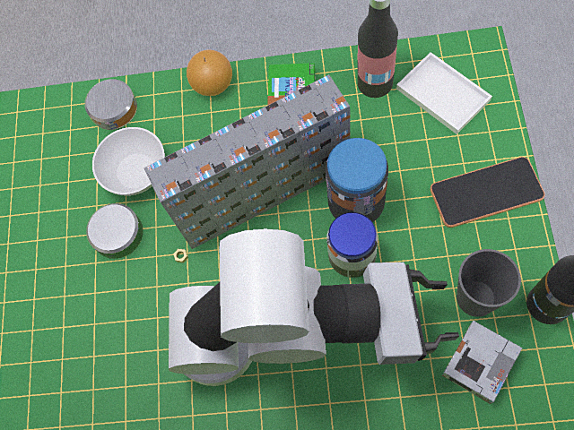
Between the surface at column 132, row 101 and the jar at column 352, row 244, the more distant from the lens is the surface at column 132, row 101.
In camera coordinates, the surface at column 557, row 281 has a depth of 88.4cm.
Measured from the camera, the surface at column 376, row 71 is 109.3cm away.
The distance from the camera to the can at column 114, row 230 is 108.3cm.
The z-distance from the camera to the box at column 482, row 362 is 97.1cm.
